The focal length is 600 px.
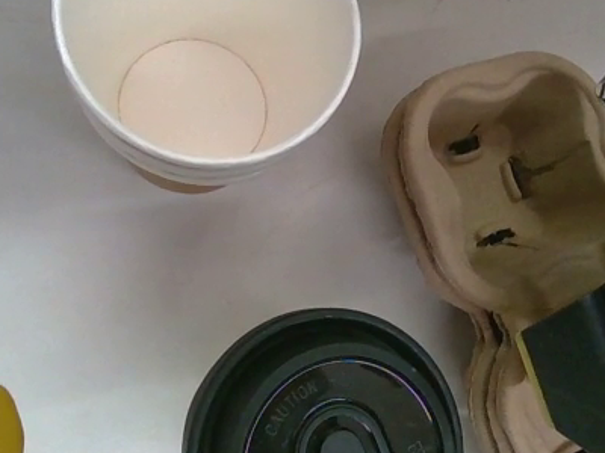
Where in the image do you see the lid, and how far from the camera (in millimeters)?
[321, 438], 173 millimeters

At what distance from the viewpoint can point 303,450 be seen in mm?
170

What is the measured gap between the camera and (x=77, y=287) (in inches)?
10.19

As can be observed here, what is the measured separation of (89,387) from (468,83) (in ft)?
0.668

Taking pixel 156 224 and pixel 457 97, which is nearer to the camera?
pixel 457 97

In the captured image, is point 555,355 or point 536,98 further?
point 536,98

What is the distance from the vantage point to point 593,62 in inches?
13.52

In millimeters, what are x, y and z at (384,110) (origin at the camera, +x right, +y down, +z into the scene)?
(43, -60, 306)

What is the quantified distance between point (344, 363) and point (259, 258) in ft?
0.361

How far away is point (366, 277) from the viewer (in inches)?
11.51

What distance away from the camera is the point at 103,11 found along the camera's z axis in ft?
0.631

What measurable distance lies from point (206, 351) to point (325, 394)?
0.107 metres

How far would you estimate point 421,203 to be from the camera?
0.231 meters

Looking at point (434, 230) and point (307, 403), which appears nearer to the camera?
point (307, 403)

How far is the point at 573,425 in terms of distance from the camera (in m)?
0.195

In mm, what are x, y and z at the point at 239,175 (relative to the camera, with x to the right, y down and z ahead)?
(-19, -16, 184)

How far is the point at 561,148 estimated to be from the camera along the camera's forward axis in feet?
0.890

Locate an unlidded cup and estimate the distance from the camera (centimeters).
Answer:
[207,30], 24.5 centimeters
